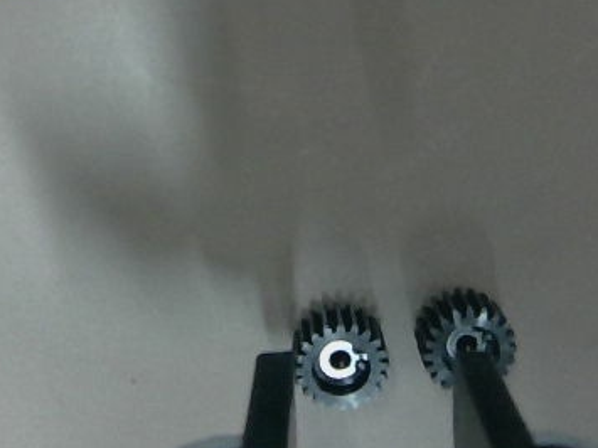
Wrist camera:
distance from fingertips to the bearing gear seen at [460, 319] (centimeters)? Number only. 2.8
